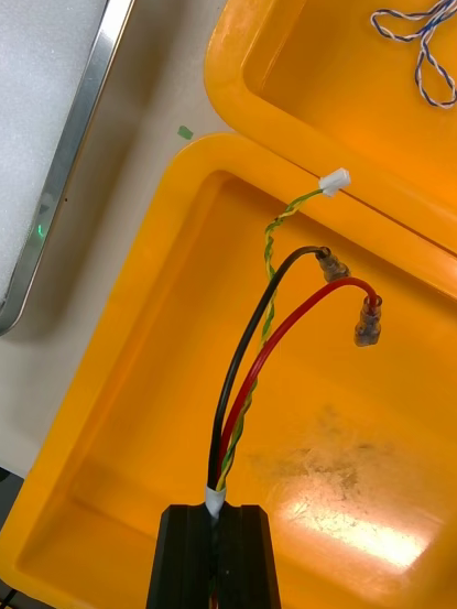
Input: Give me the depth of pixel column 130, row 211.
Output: 25.6 cm.
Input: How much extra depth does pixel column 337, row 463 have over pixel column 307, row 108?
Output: 6.6 cm.
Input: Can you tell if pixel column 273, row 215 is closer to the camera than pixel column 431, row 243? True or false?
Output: False.
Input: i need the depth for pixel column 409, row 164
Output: 23.1 cm.
